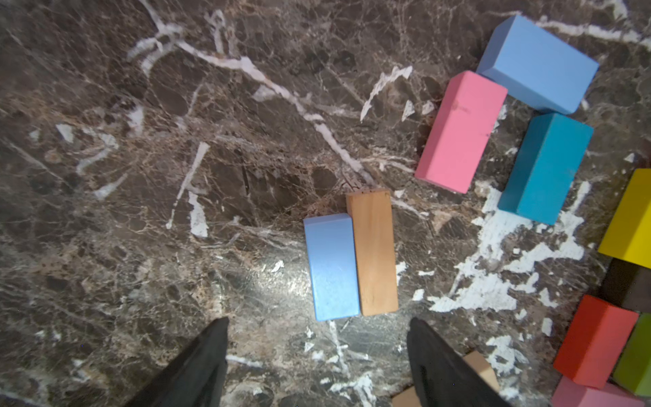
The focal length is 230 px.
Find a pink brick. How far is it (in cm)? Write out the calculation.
Location: (473, 99)
Opposite edges: (434, 121), (487, 142)
Span in pixels = √((487 − 434)² + (142 − 121)²) = 57 px
Physical span ≈ 3.2 cm
Depth = focal length × physical span / span in pixels = 230 × 3.2 / 57 = 12.9 cm
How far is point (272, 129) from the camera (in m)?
0.14
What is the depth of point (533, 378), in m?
0.18
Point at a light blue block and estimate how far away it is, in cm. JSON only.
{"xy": [546, 74], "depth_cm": 13.1}
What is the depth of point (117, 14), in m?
0.12
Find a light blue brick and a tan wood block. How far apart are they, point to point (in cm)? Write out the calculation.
Light blue brick: pixel (329, 231), depth ≈ 13.6 cm
Tan wood block: pixel (369, 204), depth ≈ 13.5 cm
Offset across the image ≈ 2.8 cm
Depth offset = 13.6 − 13.5 = 0.1 cm
Straight-line distance = √(offset across the image² + depth offset²) = √(2.8² + 0.1²) = 2.8 cm
